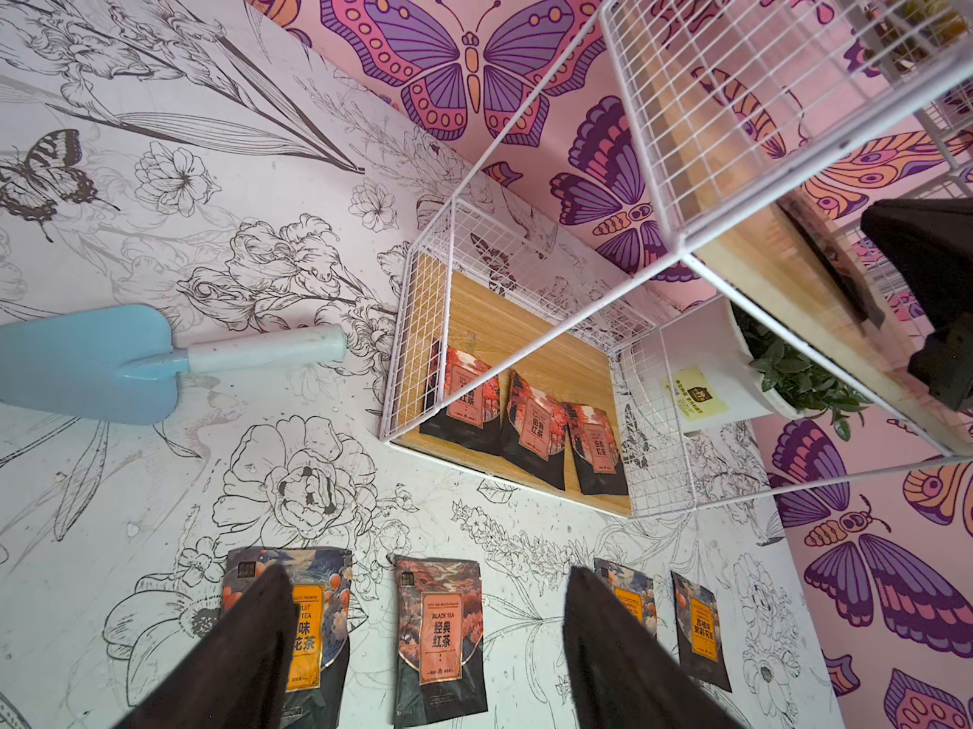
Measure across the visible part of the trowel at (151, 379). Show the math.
Physical size ~ 6.8 cm
Edges: (147, 424), (158, 311)
Size in pixels = sqrt((158 - 147)**2 + (424 - 311)**2) = 114 px
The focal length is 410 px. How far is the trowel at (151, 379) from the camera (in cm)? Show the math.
Depth = focal length * physical size / size in pixels = 410 * 6.8 / 114 = 24.5 cm
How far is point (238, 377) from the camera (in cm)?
28.2
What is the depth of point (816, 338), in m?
0.157
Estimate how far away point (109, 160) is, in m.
0.291
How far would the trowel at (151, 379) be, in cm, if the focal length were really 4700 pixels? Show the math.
Depth = focal length * physical size / size in pixels = 4700 * 6.8 / 114 = 280.4 cm
